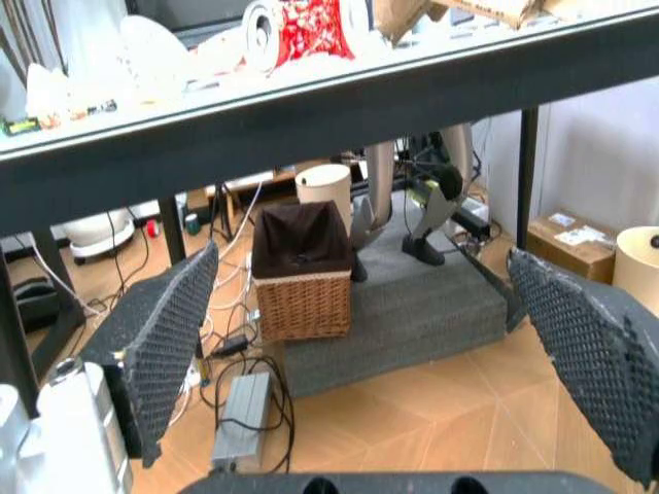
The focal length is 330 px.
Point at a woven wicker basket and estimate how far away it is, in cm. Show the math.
Position in the image: (305, 306)
Endpoints: (259, 310), (349, 303)
Span in pixels = √((349 - 259)² + (310 - 303)²) = 90 px
Physical span ≈ 28.9 cm
Depth = focal length · physical span / span in pixels = 330 · 28.9 / 90 = 106.0 cm
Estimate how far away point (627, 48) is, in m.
0.28
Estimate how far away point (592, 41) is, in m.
0.26
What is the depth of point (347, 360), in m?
1.09
